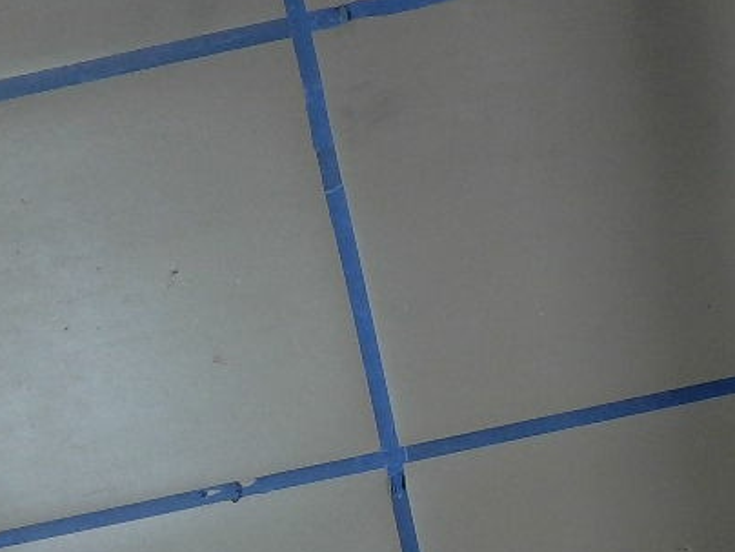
- How far apart, point to point, are pixel 42,296 and pixel 213,390 in cm? No need to be exact. Number only.
= 10
- How far does the camera sit from pixel 543,534 in cm? No need to be exact. Number only.
= 49
- Camera distance of pixel 412,478 in cm? No need to be exact. Number only.
= 49
- Estimate how far from the lens pixel 137,62 is. Use cm. No need to be exact. Number only.
= 44
- How far does the camera sit from pixel 42,296 in cm? No need to be exact. Number only.
= 46
- Estimate the camera's range to pixel 268,234. Use cm. No need to be exact. Number only.
= 46
- Can you tell how far pixel 708,148 is from the camera in cm? No need to be exact. Number only.
= 45
